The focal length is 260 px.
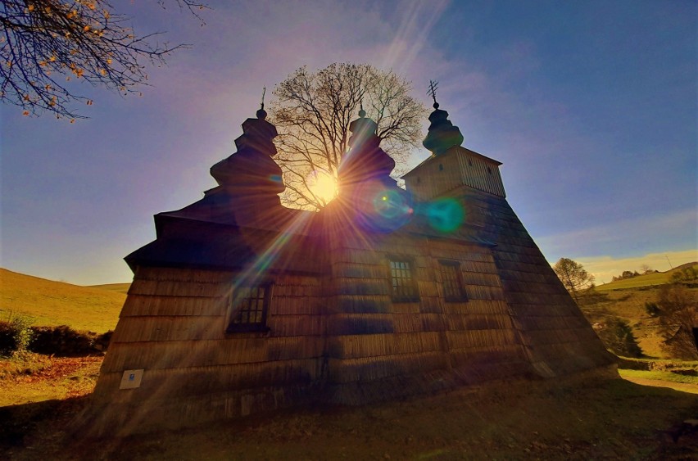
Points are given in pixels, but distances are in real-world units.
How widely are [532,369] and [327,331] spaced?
26.3ft

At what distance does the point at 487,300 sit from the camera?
10.5 metres

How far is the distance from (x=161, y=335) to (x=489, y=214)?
16.1 m

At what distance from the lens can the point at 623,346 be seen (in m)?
24.7

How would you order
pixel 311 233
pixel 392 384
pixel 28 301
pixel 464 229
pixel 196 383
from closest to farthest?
pixel 196 383, pixel 392 384, pixel 311 233, pixel 464 229, pixel 28 301

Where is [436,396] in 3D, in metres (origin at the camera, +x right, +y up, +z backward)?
(2.51, -4.79, -7.47)

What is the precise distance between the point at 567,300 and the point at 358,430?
14.0 meters

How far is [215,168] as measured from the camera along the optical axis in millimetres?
10148

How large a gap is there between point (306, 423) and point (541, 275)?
14.1 metres

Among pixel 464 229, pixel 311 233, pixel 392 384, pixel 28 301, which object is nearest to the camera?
pixel 392 384

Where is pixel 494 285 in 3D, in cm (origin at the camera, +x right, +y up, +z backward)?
(618, -233, -1103)

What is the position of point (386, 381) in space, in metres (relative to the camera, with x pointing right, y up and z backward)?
(1.03, -4.19, -7.17)

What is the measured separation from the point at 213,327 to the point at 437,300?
7117 mm

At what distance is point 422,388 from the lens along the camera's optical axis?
745 centimetres

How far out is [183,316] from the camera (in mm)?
6281

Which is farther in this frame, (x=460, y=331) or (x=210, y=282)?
(x=460, y=331)

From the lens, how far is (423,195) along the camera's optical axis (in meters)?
18.3

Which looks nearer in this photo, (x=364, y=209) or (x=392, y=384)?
(x=392, y=384)

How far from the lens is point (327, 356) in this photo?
7535 mm

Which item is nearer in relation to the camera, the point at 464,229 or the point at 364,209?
the point at 364,209

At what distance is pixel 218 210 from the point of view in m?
8.35

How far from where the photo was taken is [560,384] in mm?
9852

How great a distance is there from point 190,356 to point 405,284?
21.3ft
